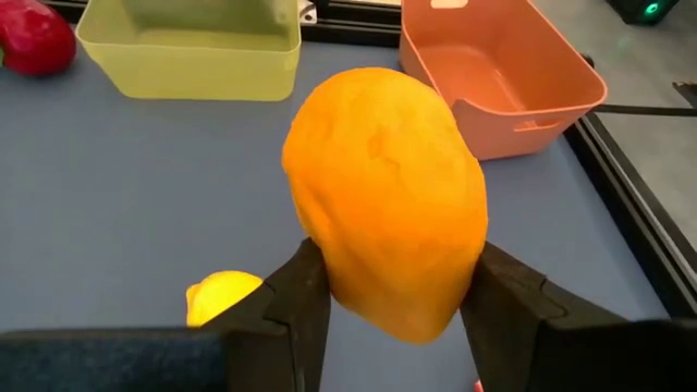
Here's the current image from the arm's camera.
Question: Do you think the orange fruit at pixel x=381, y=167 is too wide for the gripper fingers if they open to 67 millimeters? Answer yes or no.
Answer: No.

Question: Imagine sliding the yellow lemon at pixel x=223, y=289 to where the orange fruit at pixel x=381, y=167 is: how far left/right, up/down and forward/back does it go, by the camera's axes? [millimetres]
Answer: right by 79, up by 60 and back by 124

